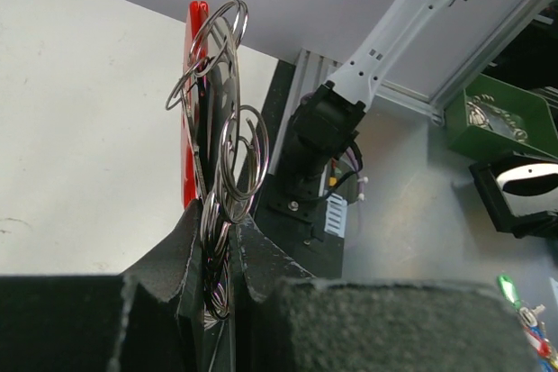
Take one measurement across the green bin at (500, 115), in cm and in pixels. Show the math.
Real size ≈ 21.3 cm
Opposite edges: (444, 118), (551, 116)
Size in pixels = √((551 - 444)² + (118 - 116)²) = 107 px
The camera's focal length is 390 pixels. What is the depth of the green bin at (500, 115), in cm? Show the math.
Depth = focal length · real size / size in pixels = 390 · 21.3 / 107 = 77.6 cm
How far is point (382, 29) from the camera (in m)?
0.459
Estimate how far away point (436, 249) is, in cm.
57.1
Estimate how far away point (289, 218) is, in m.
0.543
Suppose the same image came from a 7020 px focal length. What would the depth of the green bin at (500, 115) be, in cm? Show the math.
Depth = focal length · real size / size in pixels = 7020 · 21.3 / 107 = 1397.4 cm
